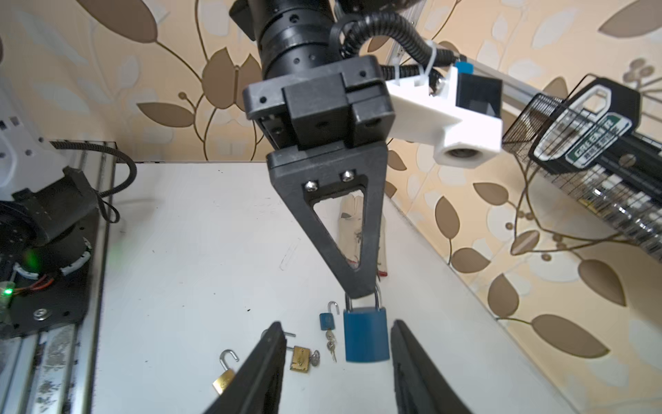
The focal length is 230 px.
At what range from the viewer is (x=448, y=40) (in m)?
0.640

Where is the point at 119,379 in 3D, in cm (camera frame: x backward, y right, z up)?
(-27.8, -26.5, -20.0)

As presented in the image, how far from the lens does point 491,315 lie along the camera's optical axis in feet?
1.937

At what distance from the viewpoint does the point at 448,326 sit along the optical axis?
0.502 metres

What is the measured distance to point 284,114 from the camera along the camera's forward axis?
0.109 m

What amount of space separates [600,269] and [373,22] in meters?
0.617

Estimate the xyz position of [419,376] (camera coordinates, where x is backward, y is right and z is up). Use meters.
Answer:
(-0.067, 0.023, -0.047)

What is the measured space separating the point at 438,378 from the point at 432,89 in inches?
5.91

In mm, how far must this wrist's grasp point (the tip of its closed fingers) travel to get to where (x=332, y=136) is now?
86

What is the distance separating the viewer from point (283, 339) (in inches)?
3.51

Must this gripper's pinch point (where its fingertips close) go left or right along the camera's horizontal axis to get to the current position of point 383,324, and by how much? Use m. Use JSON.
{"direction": "right", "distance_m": 0.025}

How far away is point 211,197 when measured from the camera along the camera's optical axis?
1.745ft

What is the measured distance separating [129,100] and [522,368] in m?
1.011

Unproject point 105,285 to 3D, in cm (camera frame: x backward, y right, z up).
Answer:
(-34.2, -34.6, -11.6)

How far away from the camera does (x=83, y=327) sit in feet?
0.983

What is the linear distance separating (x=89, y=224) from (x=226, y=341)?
0.985ft

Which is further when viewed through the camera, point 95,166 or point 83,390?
point 95,166

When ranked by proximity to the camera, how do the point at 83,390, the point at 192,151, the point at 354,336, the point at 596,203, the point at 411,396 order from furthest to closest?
the point at 192,151, the point at 596,203, the point at 83,390, the point at 354,336, the point at 411,396

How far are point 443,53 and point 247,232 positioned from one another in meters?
0.462

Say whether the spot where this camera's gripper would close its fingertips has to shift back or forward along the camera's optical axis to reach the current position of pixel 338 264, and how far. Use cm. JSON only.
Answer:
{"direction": "forward", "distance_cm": 3.4}

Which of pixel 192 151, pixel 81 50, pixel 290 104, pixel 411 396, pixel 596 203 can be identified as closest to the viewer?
pixel 411 396

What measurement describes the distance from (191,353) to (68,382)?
0.117 metres

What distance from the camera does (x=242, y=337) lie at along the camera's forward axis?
353 millimetres

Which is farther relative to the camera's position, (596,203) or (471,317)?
(471,317)

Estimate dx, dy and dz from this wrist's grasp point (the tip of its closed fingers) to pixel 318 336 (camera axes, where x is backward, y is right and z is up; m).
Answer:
(-0.299, -0.035, -0.165)

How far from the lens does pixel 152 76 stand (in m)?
0.510

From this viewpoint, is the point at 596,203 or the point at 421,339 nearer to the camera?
the point at 596,203
